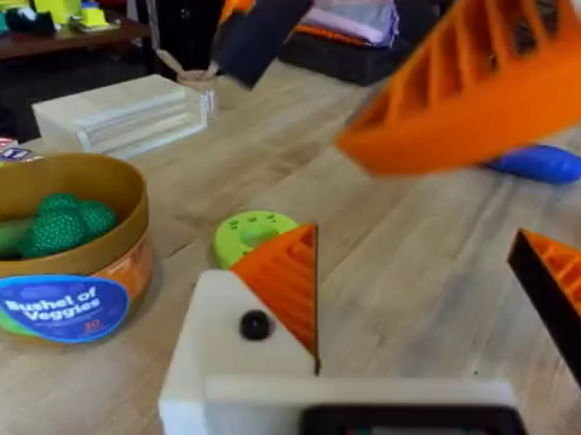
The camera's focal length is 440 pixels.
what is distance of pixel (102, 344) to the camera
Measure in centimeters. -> 34.4 centimeters
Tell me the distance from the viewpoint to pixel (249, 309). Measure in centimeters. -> 14.5 centimeters
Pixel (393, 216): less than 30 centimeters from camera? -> No
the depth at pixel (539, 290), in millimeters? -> 149 millimeters
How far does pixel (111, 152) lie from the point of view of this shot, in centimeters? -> 56.8 centimeters
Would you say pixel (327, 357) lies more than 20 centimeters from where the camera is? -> Yes
